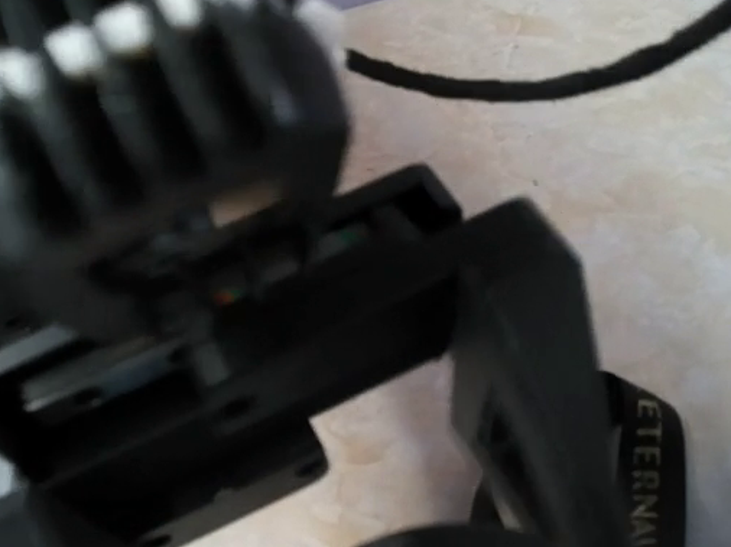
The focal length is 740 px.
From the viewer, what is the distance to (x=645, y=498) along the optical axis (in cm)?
24.2

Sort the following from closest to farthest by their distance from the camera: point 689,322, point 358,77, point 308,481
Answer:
point 308,481 < point 689,322 < point 358,77

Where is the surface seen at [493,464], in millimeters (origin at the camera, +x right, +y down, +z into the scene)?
(28, 41, 156)

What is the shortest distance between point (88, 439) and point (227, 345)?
0.034 metres

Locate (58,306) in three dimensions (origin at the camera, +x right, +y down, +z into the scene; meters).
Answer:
(-0.035, 0.004, 0.080)

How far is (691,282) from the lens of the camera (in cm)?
31.0

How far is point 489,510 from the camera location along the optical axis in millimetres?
248

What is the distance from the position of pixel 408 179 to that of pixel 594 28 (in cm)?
38.4

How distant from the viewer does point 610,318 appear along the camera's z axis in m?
0.306

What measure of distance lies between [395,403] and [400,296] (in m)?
0.178

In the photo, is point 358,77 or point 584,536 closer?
point 584,536

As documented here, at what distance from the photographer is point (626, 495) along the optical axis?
0.245 meters

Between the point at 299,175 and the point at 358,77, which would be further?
the point at 358,77

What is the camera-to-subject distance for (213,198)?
72mm

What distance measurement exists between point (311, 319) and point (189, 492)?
57 mm

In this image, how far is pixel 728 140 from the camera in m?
0.367

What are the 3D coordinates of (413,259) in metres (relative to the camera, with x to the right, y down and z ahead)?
(0.009, -0.003, 0.132)

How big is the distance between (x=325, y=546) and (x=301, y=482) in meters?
0.103

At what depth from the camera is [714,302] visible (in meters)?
0.299

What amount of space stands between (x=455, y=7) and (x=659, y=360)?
33.5 centimetres

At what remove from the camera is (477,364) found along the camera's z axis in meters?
0.142

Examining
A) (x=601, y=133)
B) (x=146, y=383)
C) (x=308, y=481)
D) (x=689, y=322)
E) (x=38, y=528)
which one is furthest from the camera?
(x=601, y=133)

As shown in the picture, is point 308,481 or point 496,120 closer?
point 308,481
